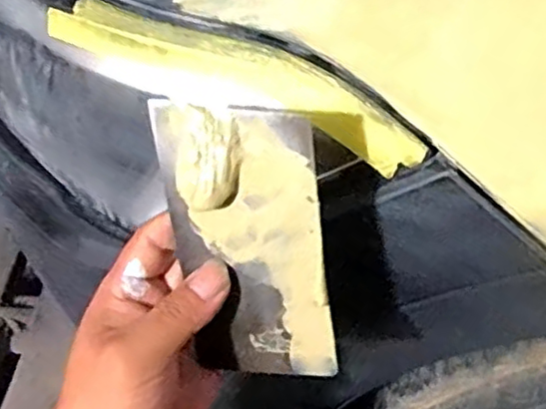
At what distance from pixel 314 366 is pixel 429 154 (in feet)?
0.39

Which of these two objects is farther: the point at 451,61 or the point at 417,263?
the point at 417,263

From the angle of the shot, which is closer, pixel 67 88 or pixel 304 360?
pixel 304 360

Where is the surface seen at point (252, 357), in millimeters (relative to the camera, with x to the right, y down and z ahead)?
(-11, 78, 328)

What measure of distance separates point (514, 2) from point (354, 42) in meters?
0.07

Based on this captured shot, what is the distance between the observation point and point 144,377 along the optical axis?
293 millimetres

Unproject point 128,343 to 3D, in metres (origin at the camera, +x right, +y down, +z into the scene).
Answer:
(-0.066, 0.064, 0.298)

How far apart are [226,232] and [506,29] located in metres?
0.15

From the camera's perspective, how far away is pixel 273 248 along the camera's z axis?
0.30 m

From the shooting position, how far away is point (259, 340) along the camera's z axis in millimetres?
323

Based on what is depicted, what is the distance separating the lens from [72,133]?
40.6 centimetres

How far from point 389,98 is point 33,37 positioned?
22.5cm

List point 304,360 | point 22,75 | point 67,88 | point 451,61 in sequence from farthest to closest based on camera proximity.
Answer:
point 22,75, point 67,88, point 304,360, point 451,61

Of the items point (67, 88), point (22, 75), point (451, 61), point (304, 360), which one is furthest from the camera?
point (22, 75)

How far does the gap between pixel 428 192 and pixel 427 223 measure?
18mm

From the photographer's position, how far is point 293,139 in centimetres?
28.3

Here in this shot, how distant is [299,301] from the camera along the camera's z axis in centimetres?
30.9

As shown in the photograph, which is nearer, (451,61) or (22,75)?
(451,61)

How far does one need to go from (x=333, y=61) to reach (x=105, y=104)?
0.446 feet

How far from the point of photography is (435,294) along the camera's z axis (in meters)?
0.34

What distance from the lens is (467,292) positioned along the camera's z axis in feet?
1.09

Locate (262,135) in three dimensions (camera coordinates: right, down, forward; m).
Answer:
(-0.005, -0.030, 0.288)

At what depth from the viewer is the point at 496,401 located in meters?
0.47
